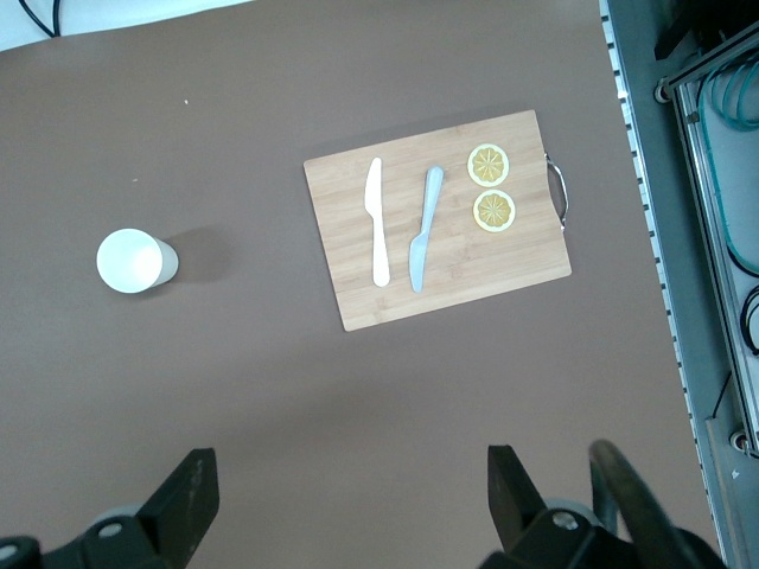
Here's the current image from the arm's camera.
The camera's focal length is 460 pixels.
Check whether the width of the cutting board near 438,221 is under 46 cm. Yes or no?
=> yes
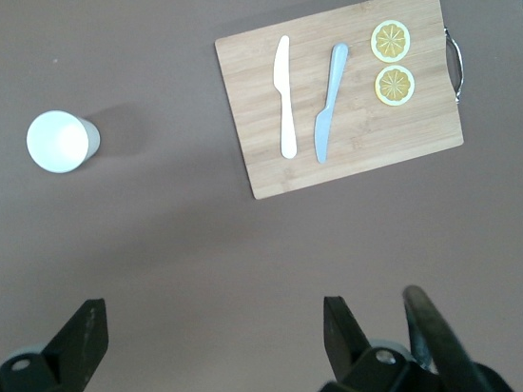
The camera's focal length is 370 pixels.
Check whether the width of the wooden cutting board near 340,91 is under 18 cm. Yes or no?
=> no
